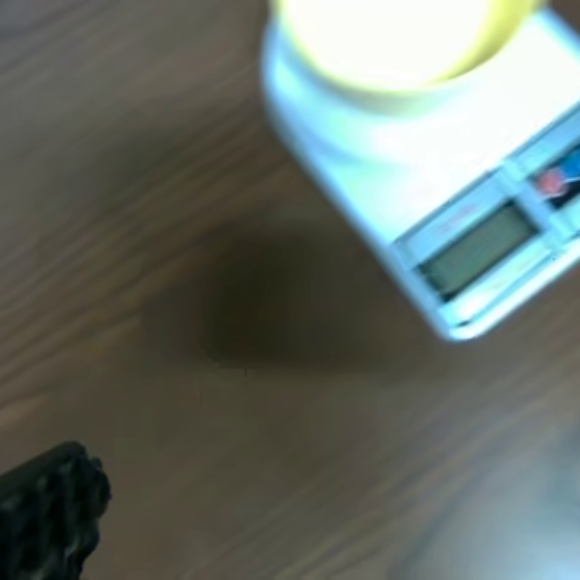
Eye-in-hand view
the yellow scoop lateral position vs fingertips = Right by 2.0 cm.
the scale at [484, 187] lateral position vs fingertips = Right by 6.9 cm.
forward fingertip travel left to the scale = 19.5 cm.
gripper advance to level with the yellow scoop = 22.7 cm.
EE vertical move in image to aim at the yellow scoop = Up.
